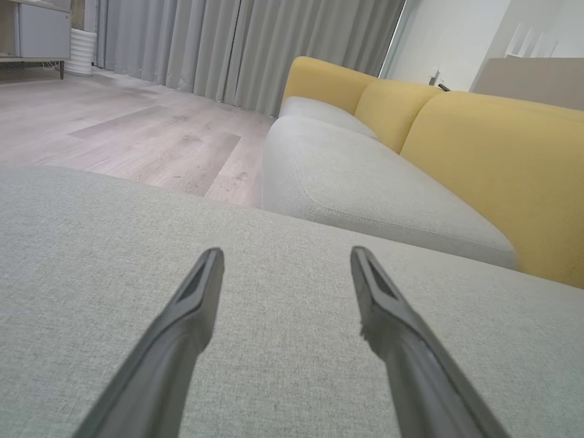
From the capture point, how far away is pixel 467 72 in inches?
72.24

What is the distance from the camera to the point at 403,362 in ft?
0.229

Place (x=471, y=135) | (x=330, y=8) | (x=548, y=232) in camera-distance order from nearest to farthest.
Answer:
(x=548, y=232) → (x=471, y=135) → (x=330, y=8)

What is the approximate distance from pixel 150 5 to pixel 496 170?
11.722 feet

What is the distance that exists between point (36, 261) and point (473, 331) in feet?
1.228

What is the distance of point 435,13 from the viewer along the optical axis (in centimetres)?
245.5

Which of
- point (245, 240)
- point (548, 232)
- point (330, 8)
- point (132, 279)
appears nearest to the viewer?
point (132, 279)

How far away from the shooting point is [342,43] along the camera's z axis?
3.380 meters

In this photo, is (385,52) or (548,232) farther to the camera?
(385,52)

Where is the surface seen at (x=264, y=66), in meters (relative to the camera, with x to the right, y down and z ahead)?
(-0.297, -1.629, 3.434)

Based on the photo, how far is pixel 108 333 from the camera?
19.2cm

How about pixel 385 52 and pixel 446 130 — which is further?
pixel 385 52

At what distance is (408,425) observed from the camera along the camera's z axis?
64mm

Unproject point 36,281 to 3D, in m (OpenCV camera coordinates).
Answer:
(-0.179, 0.044, 0.213)

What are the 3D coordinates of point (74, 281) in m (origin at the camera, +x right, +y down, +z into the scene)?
(-0.156, 0.045, 0.221)

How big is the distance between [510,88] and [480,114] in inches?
21.02

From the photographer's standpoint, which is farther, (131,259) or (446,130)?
(446,130)

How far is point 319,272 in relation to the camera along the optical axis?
312 millimetres

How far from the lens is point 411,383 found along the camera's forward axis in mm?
65

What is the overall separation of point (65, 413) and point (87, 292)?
8.7 centimetres

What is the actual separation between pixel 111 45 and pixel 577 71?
149.89 inches

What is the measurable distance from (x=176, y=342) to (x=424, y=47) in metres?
2.970

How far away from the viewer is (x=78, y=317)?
0.195 meters
